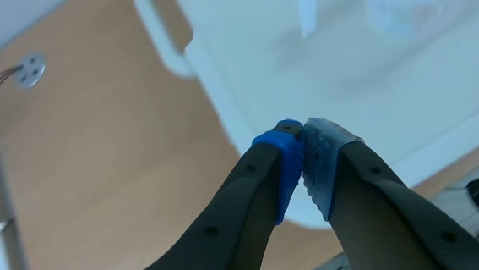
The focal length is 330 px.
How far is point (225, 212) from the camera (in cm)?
7.5
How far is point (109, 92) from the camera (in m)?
0.61
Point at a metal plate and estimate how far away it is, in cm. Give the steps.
Position in the image: (32, 63)
Opposite edges: (24, 88), (36, 53)
Apparent size = √((36 - 24)² + (88 - 53)²) = 37 px
Actual size ≈ 7.5 cm
Depth = focal length × actual size / apparent size = 330 × 7.5 / 37 = 66.9 cm
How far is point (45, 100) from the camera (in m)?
0.64
